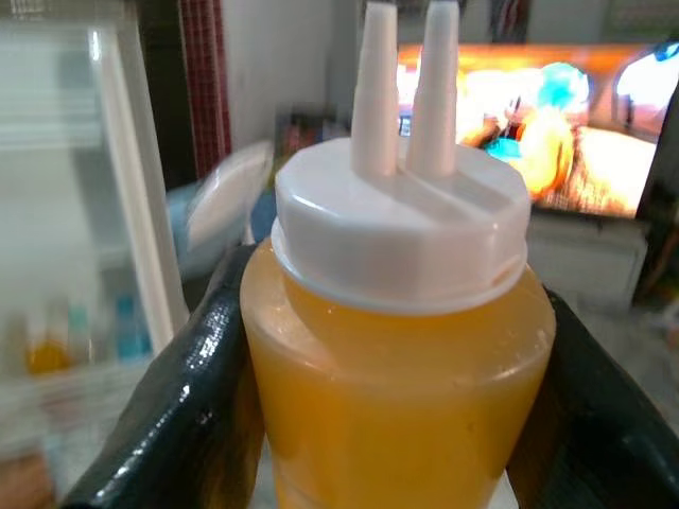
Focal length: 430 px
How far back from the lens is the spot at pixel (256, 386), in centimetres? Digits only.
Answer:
6.5
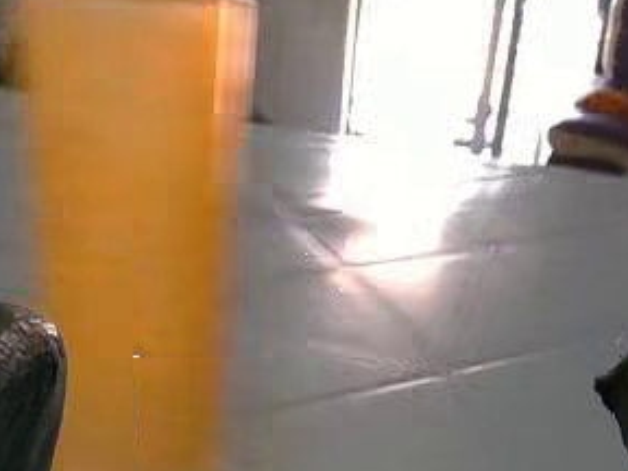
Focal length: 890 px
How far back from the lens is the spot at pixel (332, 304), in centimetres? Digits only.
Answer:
40.9
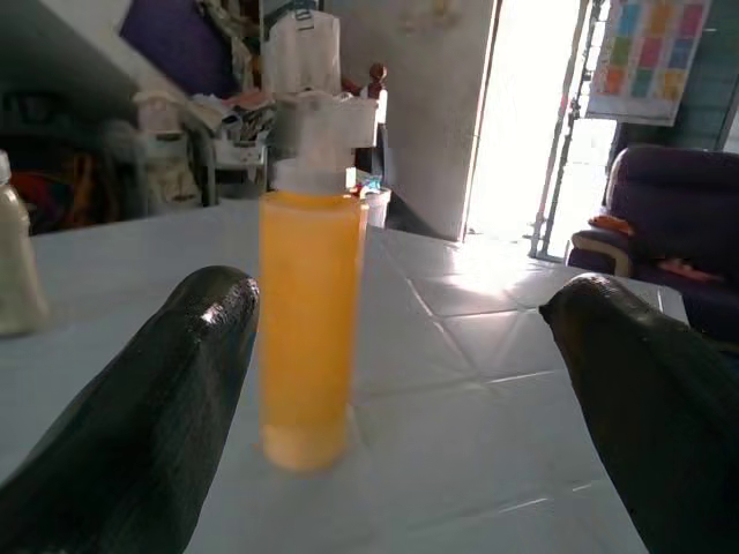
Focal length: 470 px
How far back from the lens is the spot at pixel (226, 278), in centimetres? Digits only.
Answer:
9.2
